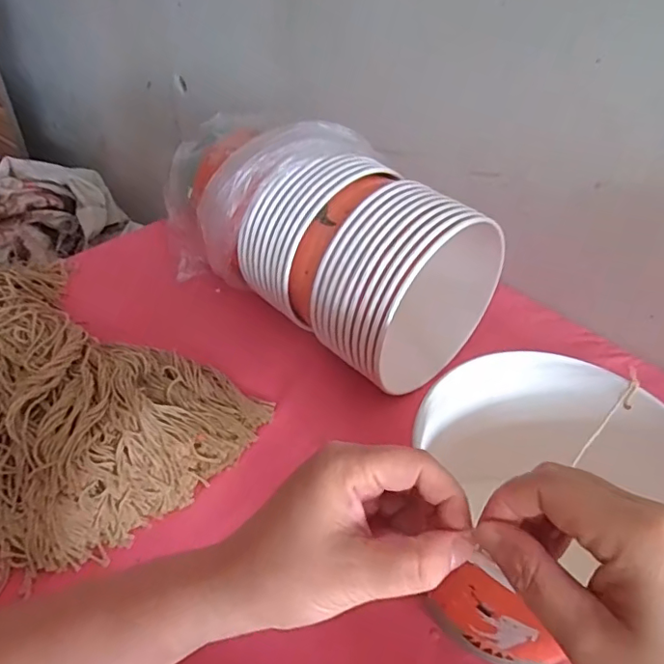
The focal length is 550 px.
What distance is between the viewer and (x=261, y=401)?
18.84 inches

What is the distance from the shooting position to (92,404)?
41.5cm

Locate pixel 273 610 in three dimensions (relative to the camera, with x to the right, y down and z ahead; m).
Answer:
(-0.024, 0.115, 0.226)

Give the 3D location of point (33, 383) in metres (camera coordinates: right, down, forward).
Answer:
(-0.220, 0.038, 0.404)

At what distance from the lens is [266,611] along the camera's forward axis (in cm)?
22.7

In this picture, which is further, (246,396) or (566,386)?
(246,396)

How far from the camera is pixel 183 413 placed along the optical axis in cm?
44.1

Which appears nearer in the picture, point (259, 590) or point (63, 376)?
point (259, 590)

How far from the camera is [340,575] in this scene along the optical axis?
8.70 inches

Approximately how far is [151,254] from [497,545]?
527 millimetres

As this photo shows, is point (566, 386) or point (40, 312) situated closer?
point (566, 386)

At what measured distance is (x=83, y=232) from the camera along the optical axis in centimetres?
99.2

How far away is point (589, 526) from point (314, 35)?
663 millimetres

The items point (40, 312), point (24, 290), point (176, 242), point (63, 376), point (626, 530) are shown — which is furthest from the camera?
point (176, 242)

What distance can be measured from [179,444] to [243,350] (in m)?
0.134

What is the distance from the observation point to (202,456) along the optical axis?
0.429m

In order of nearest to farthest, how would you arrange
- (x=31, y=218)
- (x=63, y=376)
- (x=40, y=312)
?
(x=63, y=376)
(x=40, y=312)
(x=31, y=218)

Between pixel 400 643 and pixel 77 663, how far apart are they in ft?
0.650

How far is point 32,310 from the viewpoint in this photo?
0.467 metres

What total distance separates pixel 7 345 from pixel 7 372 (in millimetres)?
24

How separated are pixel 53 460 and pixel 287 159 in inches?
11.84

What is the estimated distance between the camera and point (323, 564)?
0.223m

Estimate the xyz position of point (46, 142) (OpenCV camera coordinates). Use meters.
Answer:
(-0.755, -0.502, 1.454)
